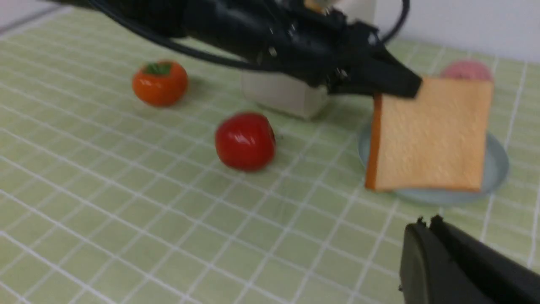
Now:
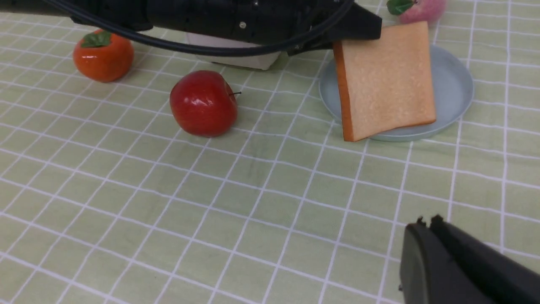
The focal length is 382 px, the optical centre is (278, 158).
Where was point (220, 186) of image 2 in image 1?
[245, 219]
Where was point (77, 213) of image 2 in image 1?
[104, 222]
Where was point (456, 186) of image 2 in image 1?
hidden
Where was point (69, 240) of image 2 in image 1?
[92, 245]
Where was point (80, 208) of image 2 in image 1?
[108, 218]
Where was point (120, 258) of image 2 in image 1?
[137, 271]
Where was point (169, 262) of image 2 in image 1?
[185, 284]
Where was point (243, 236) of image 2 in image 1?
[261, 272]
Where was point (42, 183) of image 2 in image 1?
[78, 188]
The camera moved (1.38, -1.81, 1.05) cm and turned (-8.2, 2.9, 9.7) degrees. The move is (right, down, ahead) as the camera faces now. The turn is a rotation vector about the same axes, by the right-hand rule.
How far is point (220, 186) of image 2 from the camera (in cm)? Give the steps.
Match in image 1: (245, 219)
Lens distortion: small
With the camera's turn undone = (245, 219) rotated by (8.2, -2.9, -9.7) degrees = (232, 170)
Shift in y = 170 − 186 = -16 px
Pixels from centre = 170 − 158 = 12 px
Depth = (focal length × move down − pixels from centre × move ahead) / shift = (382 × (-1.81) − 12 × 1.05) / (-16) = (-691.42 − 12.6) / (-16) = -704.02 / (-16) = 44.0 cm
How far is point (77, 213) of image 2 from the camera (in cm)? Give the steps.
Match in image 1: (104, 222)
Lens distortion: small
With the camera's turn undone = (104, 222) rotated by (8.2, -2.9, -9.7) degrees = (93, 198)
Shift in x = 93 − 77 = 16 px
Pixels from centre = 93 − 278 = -185 px
Depth = (focal length × move right − pixels from centre × move ahead) / shift = (382 × 1.38 − (-185) × 1.05) / 16 = (527.16 − (-194.25)) / 16 = 721.41 / 16 = 45.1 cm
